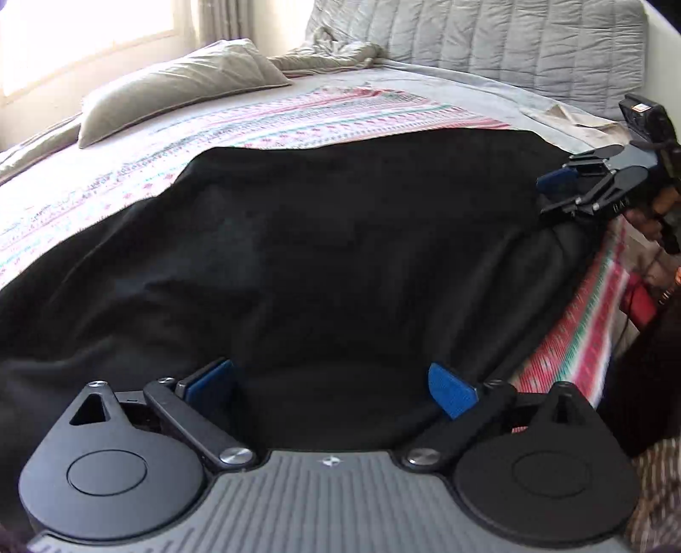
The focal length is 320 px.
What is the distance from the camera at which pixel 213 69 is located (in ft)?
2.133

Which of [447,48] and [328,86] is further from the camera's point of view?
[447,48]

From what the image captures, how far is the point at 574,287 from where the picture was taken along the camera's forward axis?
17.9cm

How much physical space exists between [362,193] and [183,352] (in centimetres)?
17.1

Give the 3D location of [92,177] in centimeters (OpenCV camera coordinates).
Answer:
(-35.0, -16.6, 34.7)

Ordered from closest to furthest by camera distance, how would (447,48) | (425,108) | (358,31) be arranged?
(425,108), (447,48), (358,31)

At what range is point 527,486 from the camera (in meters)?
0.041

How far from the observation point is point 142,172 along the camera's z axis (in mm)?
328

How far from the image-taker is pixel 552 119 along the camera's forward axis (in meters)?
0.597

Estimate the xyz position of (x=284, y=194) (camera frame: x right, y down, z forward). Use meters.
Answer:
(-0.033, -0.071, 0.225)

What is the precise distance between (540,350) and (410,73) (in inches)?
46.14

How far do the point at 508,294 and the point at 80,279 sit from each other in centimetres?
26.4

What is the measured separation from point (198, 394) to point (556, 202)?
34.3 centimetres

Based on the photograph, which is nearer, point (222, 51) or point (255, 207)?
point (255, 207)

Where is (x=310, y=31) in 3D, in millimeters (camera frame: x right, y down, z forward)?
(-101, -1354, 1241)

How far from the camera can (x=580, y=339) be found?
15.0 cm

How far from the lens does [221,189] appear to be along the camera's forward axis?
0.226 m

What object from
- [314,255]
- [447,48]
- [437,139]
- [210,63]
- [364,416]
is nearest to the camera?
[364,416]

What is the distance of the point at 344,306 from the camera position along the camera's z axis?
15.9cm

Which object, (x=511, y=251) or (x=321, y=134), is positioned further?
(x=321, y=134)

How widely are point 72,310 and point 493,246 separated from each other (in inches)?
10.77

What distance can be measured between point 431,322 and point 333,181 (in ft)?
0.477

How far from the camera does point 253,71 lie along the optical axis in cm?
70.2
